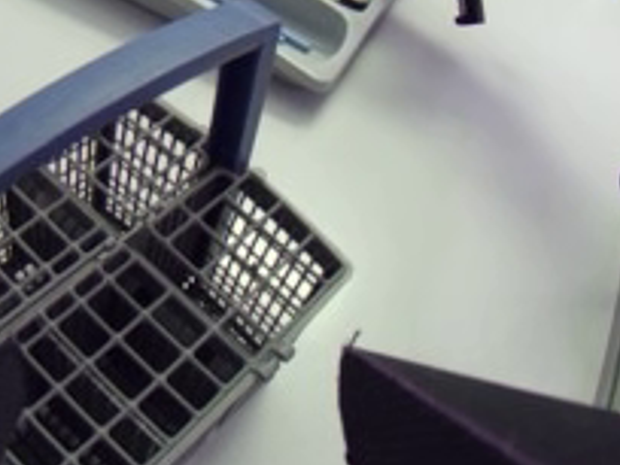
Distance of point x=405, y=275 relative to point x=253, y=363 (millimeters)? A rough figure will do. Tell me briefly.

Best guess: 212 mm.

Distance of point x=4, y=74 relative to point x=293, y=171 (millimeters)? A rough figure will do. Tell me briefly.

Best guess: 213 mm.

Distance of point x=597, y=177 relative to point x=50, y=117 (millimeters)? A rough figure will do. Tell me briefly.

Best guess: 508 mm.

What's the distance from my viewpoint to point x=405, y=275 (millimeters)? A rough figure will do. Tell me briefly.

It's roughly 445 mm from the lens.

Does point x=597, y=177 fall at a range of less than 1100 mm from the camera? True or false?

True

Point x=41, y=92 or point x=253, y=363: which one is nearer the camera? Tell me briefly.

The closer one is point x=41, y=92.

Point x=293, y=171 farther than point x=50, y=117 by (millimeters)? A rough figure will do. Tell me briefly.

302 mm more distance.

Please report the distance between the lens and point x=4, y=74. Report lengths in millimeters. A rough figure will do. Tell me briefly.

I'd estimate 436 mm.

